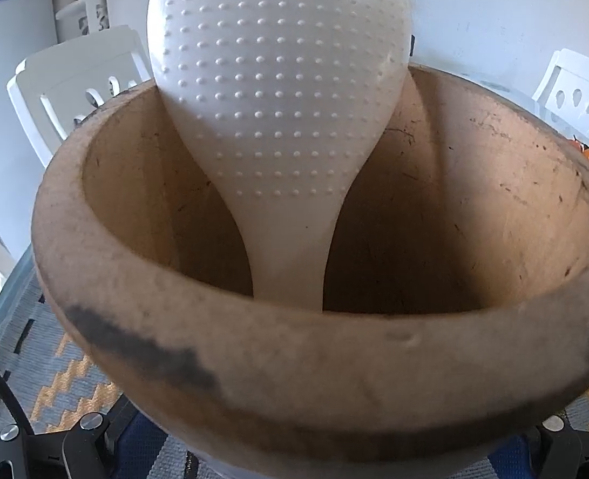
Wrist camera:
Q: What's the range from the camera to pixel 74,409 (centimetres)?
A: 11.8 cm
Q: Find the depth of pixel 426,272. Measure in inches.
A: 4.2 in
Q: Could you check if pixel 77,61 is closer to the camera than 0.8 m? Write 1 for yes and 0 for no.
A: 1
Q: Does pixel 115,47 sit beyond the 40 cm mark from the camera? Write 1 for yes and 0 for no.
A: 1
